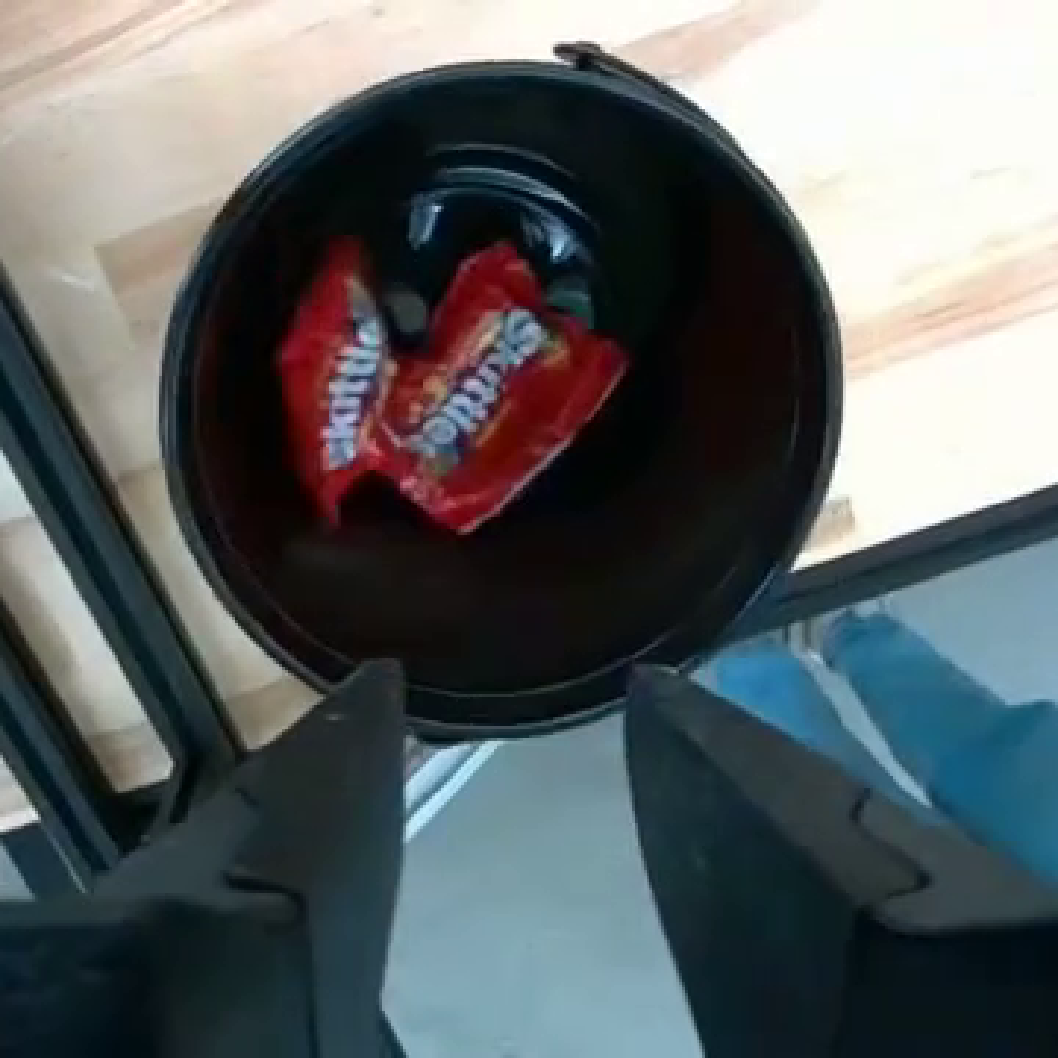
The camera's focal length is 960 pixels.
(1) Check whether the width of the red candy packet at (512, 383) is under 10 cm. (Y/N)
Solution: Y
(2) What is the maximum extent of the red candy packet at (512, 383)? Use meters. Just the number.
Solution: 0.070
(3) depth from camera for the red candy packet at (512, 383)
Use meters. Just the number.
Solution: 0.285
